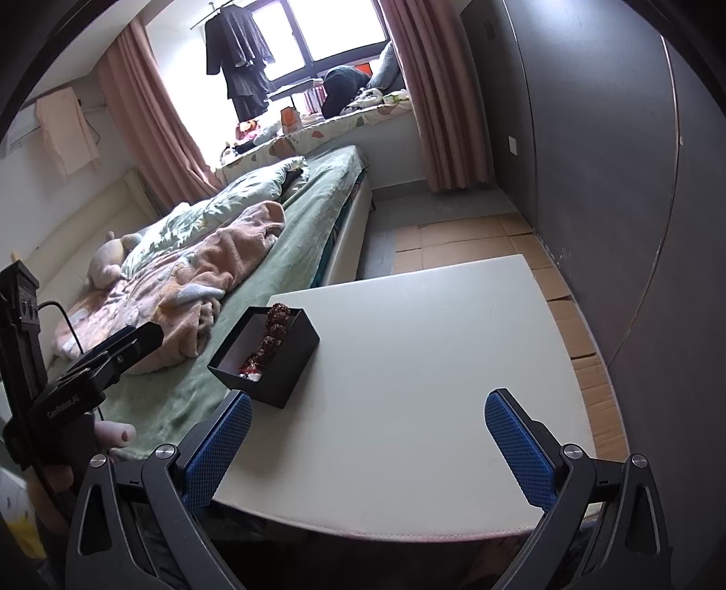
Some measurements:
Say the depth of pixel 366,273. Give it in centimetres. 124.3cm
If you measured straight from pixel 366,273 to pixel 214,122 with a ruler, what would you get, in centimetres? 203.7cm
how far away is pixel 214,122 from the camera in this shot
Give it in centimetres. 173.6cm
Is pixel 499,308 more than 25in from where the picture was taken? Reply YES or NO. NO
